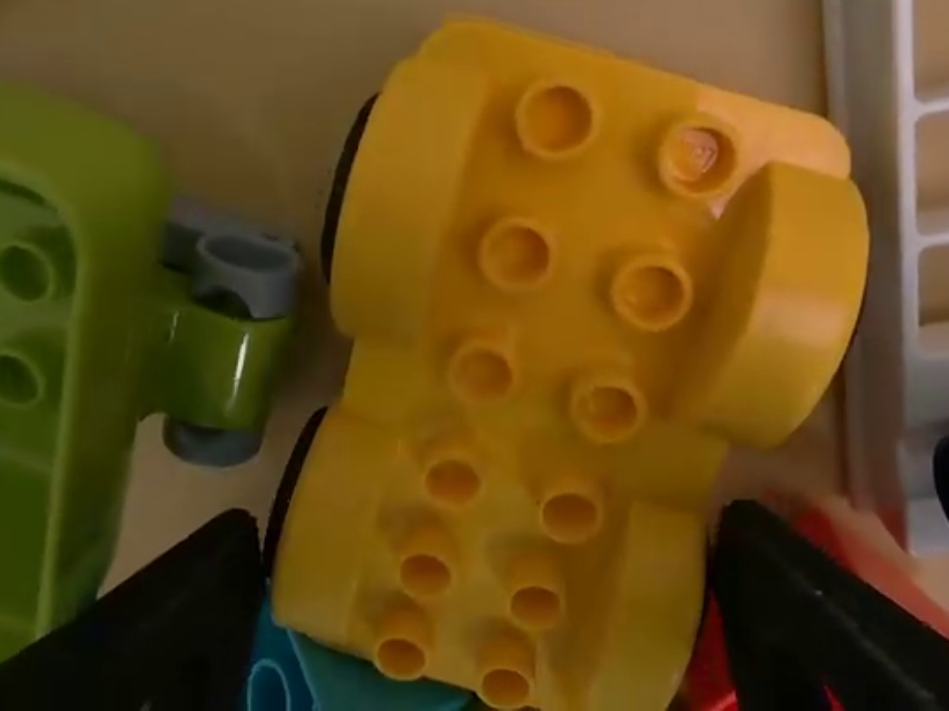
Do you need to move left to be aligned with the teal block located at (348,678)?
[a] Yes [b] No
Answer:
[a]
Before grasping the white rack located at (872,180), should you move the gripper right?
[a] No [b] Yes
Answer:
[b]
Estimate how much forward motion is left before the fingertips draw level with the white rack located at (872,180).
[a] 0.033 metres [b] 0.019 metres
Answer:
[b]
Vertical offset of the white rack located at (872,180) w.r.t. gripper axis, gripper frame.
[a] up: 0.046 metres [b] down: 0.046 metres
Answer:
[a]
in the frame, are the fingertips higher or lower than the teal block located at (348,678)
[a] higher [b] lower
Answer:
[a]
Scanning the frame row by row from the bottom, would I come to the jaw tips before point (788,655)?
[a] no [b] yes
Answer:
[a]
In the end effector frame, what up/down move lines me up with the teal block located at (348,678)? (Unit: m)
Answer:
Down: 0.015 metres
